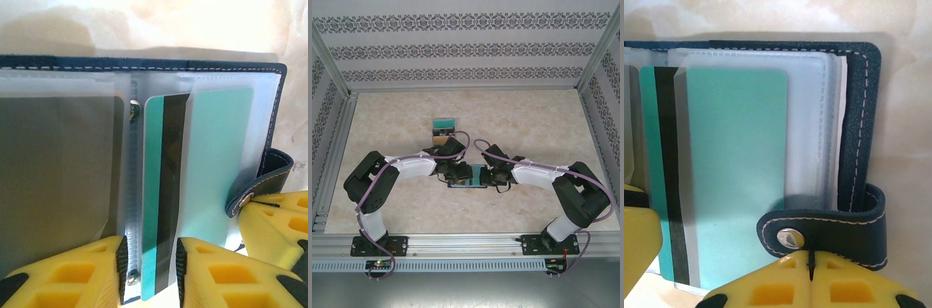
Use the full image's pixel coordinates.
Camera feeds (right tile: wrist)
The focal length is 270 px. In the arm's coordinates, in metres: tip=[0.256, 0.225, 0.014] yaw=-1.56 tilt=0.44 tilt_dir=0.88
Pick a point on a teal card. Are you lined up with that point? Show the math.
Teal card: at (733, 168)
Going straight down, the gripper lands at: (818, 257)
Gap right in the picture: about -0.027 m
Gap up in the picture: about 0.034 m
Picture right, in the arm's axes = (cos(yaw), sin(yaw)) = (cos(-1.56), sin(-1.56)) = (0.011, -1.000)
Picture up, in the arm's axes = (-sin(yaw), cos(yaw)) = (1.000, 0.011)
Move = gap right * picture right + gap up * picture up = -0.027 * (0.011, -1.000) + 0.034 * (1.000, 0.011) = (0.034, 0.027) m
New position = tip + move = (0.256, 0.225) + (0.034, 0.027) = (0.290, 0.252) m
Distance to move = sqrt(0.034^2 + 0.027^2) = 0.043 m
Lined up (within 0.02 m)? 0.043 >= 0.02, so no
